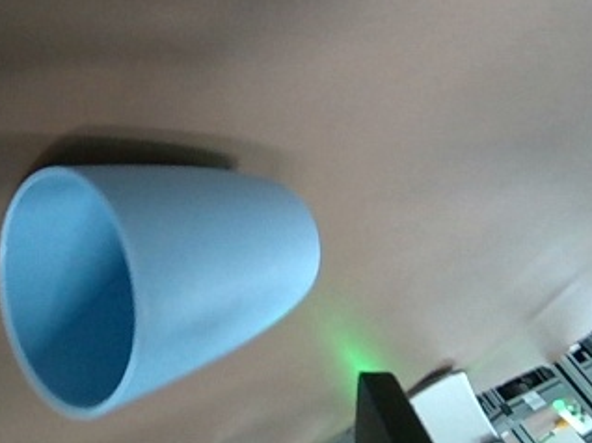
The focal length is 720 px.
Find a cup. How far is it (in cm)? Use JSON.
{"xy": [157, 287], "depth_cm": 19.9}
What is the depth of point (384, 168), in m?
0.37
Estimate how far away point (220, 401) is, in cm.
52.6
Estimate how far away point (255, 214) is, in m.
0.25
